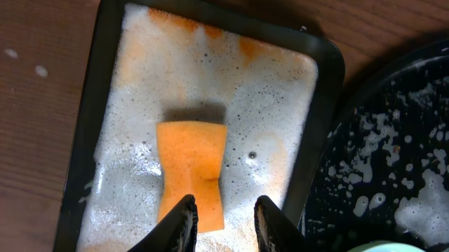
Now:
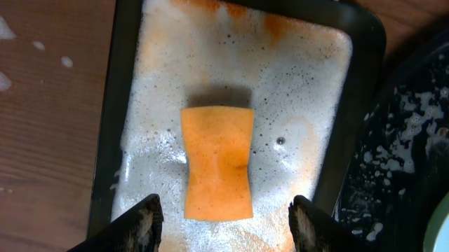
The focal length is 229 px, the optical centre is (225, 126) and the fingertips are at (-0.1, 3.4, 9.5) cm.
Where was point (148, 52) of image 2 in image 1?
[126, 67]
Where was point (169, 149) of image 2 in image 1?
[144, 161]
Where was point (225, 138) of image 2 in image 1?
[199, 152]
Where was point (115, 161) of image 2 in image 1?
[88, 172]
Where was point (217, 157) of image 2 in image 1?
[191, 170]
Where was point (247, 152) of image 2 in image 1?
[219, 165]
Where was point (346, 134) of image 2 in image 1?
[311, 149]
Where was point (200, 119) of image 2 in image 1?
[175, 133]
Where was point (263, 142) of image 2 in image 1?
[236, 156]
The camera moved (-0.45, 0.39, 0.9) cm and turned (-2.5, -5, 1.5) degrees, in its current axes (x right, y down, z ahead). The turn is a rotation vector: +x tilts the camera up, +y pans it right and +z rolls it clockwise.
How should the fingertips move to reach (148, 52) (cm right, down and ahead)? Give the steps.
In image 1: (126, 67)
Lens distortion: small
Without the rotation = (126, 67) rotated by (2.5, 5, -1.5) degrees = (146, 61)
Parallax in y = 61 − 52 = 9 px, too small to triangulate
Estimated depth ≈ 18.5 cm
Right of the camera = (x − centre x) × depth ÷ focal length = (148 − 225) × 18.5 ÷ 229 = -6.2 cm
Down from the camera = (y − centre y) × depth ÷ focal length = (52 − 126) × 18.5 ÷ 229 = -6.0 cm
From the fingertips = (right, down, depth) − fingertips = (-6.2, -6.0, 18.5) − (-0.1, 3.4, 9.5) = (-6.1, -9.4, 9.0) cm
Between the fingers? no
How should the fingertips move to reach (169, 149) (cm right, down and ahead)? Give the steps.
In image 1: (144, 161)
Lens distortion: small
Without the rotation = (144, 161) rotated by (2.5, 5, -1.5) degrees = (167, 152)
Parallax in y = 152 − 149 = 3 px, too small to triangulate
Estimated depth ≈ 19.9 cm
Right of the camera = (x − centre x) × depth ÷ focal length = (169 − 225) × 19.9 ÷ 229 = -4.9 cm
Down from the camera = (y − centre y) × depth ÷ focal length = (149 − 126) × 19.9 ÷ 229 = 2.0 cm
From the fingertips = (right, down, depth) − fingertips = (-4.9, 2.0, 19.9) − (-0.1, 3.4, 9.5) = (-4.8, -1.4, 10.4) cm
Between the fingers? no
